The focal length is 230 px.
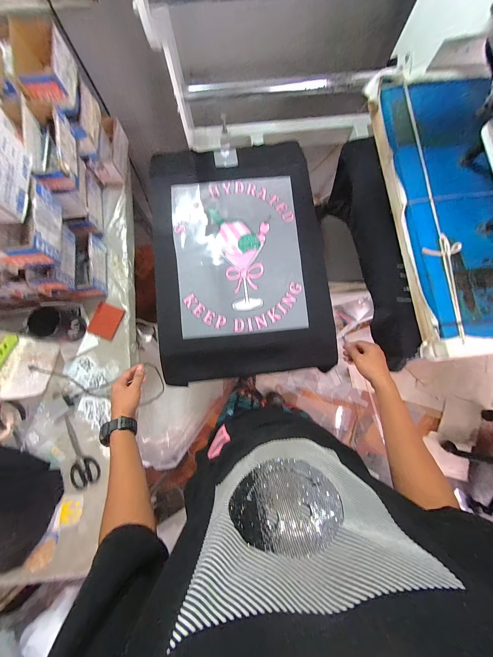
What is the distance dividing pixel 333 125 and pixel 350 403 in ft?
4.18

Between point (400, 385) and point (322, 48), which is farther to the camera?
point (400, 385)

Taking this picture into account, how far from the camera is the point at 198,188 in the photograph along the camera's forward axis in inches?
23.31

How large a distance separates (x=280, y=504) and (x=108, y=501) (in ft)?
0.96

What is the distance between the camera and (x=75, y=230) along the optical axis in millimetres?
639

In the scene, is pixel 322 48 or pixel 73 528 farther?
pixel 322 48

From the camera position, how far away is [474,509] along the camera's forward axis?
121.6 centimetres

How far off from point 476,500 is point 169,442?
65.12 inches

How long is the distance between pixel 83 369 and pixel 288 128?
3.206 feet

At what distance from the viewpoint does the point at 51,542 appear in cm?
57.1

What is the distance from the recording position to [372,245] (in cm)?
58.3

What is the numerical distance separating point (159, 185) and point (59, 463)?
0.76 m

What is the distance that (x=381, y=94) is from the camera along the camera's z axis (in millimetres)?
501

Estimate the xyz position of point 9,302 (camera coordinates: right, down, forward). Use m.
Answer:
(-0.611, -0.068, 0.603)

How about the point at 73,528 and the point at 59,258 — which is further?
the point at 73,528

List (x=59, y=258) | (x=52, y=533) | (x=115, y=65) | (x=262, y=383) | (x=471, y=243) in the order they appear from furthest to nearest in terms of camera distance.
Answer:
(x=262, y=383), (x=115, y=65), (x=52, y=533), (x=59, y=258), (x=471, y=243)

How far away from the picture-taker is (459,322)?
1.354 feet

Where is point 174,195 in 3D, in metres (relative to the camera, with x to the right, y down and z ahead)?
(-0.181, -0.334, 0.585)

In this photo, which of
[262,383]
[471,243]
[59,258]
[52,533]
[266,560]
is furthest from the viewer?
[262,383]

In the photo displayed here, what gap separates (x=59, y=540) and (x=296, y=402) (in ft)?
3.55

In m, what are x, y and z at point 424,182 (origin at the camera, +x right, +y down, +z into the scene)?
(0.352, -0.288, 0.462)

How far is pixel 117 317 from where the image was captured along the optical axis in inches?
25.98

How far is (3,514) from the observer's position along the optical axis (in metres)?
0.61
